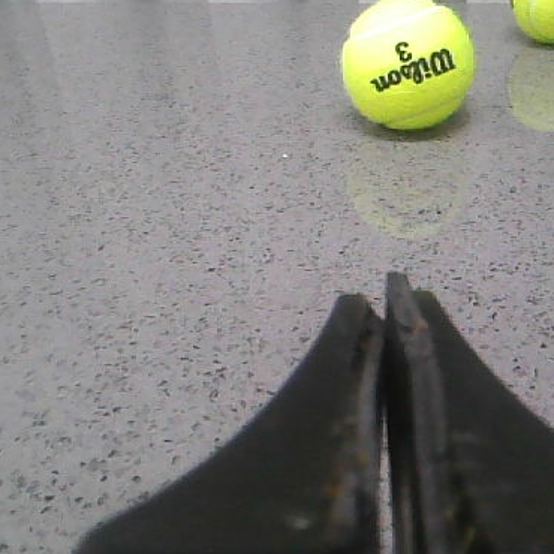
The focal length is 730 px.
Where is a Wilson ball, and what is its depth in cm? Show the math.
Position in the image: (408, 59)
Opposite edges: (342, 62), (475, 62)
Span in the image = 475 - 342 = 133 px
Real span ≈ 6.8 cm
Depth = focal length × real span / span in the image = 730 × 6.8 / 133 = 37.3 cm
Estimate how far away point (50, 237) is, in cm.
30.5
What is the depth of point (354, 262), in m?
0.280
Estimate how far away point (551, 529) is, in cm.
6.0
